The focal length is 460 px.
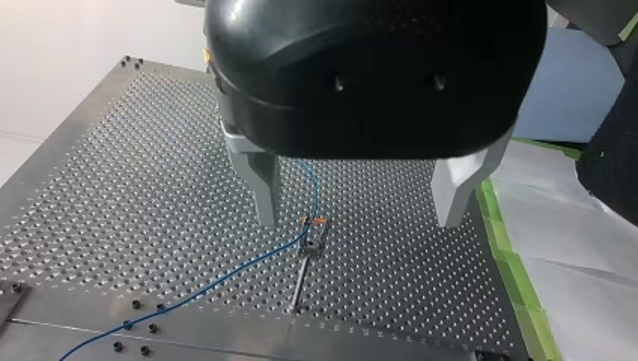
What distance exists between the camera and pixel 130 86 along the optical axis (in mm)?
975

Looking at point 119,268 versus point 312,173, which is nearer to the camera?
point 119,268

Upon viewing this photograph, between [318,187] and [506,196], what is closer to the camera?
[318,187]

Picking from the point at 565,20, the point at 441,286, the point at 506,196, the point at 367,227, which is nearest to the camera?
the point at 441,286

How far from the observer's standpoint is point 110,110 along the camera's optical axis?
891mm

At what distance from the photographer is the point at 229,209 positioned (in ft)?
2.434

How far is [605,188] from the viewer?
1042 mm

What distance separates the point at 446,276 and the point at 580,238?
34.8 centimetres

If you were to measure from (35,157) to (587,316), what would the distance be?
3.020 ft

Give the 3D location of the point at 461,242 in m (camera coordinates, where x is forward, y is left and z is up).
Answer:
(0.796, -0.238, -0.084)

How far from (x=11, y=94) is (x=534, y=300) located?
1817 mm

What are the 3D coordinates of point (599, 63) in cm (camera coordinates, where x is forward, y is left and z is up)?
(134.3, -80.7, 38.4)

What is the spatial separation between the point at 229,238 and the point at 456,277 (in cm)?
36.2

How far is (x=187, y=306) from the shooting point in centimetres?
58.9

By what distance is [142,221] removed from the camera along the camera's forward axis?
68.5 centimetres

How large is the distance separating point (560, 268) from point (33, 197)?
860 mm

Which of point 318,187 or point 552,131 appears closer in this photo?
point 318,187

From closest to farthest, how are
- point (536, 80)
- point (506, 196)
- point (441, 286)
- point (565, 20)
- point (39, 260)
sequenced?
point (39, 260) → point (441, 286) → point (506, 196) → point (536, 80) → point (565, 20)

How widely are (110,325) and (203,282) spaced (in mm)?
124

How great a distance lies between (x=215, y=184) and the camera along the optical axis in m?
0.786

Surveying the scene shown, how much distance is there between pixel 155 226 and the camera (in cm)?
68.3

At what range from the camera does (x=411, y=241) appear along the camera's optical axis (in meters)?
0.772

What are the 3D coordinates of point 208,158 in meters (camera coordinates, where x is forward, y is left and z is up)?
(0.837, 0.212, 0.066)
